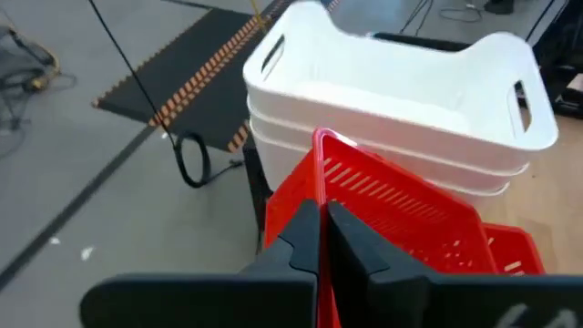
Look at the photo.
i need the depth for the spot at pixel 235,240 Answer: About 1.359 meters from the camera.
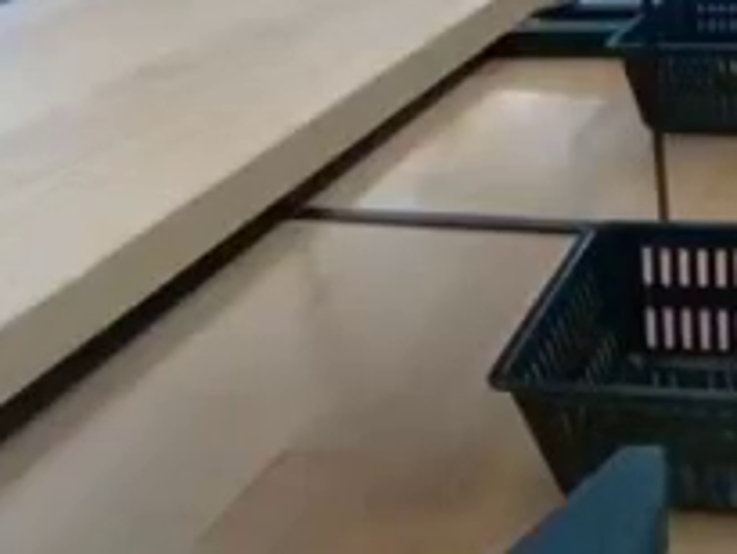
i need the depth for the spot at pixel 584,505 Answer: About 0.090 meters from the camera.
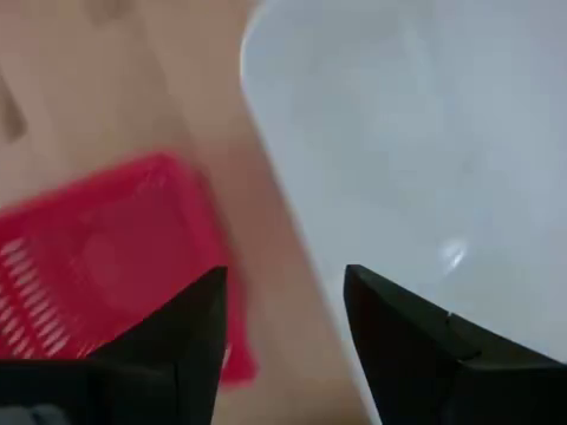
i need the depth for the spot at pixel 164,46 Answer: About 0.197 meters from the camera.
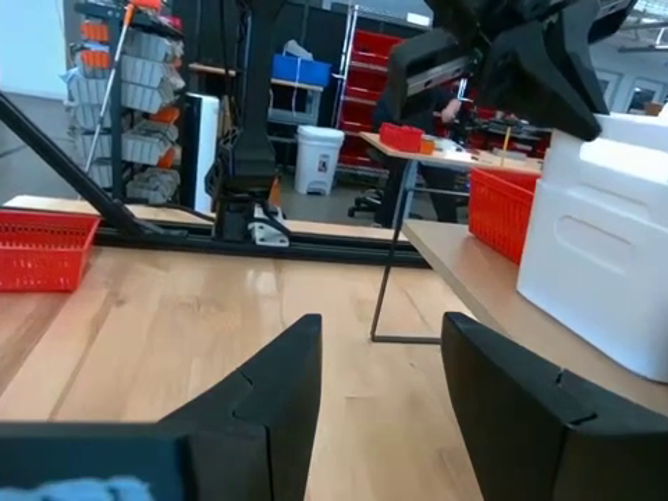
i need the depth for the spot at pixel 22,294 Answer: About 0.485 meters from the camera.
